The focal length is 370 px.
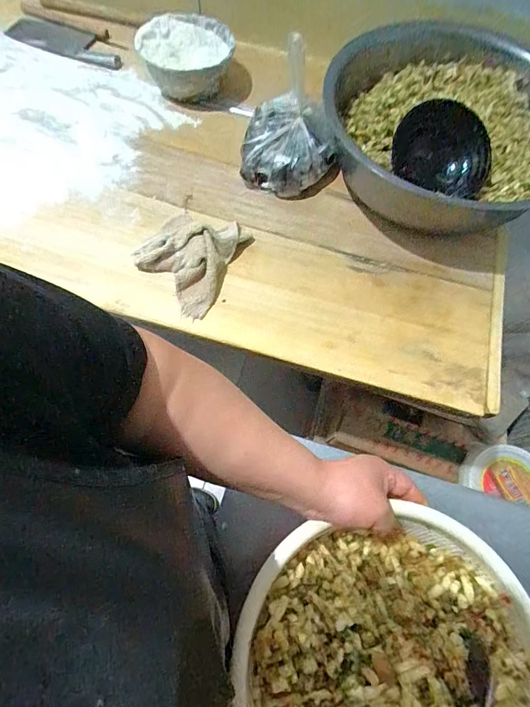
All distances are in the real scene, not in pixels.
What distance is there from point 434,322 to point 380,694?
21.59 inches

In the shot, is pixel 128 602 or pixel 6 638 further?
pixel 128 602

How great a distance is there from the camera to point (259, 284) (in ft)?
2.316

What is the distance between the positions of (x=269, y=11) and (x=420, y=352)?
611mm

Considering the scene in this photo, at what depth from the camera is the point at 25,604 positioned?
10.25 inches

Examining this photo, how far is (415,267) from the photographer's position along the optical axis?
0.717 meters

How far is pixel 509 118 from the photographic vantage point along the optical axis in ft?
2.375

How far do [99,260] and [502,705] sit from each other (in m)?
0.836

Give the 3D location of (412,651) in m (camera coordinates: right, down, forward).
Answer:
(0.125, 0.253, 0.315)

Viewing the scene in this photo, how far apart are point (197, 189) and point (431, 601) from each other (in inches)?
31.57

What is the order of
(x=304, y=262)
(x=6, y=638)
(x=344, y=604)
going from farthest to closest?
1. (x=304, y=262)
2. (x=344, y=604)
3. (x=6, y=638)

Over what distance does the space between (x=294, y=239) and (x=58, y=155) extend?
0.696m

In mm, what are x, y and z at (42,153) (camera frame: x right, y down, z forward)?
(-576, -518, 964)

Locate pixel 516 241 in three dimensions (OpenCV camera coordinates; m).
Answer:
(0.848, -0.377, 1.254)

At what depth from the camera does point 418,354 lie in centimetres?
65.5

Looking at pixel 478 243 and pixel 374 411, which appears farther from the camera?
pixel 374 411

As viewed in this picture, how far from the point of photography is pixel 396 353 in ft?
2.141

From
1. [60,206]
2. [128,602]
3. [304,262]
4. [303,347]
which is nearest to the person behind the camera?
[128,602]

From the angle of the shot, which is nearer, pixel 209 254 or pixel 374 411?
pixel 209 254

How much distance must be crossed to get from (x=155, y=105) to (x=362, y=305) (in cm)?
71.3

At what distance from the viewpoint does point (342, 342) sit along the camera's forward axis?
25.81 inches

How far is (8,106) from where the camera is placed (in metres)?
0.887

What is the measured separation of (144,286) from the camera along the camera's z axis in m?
0.718
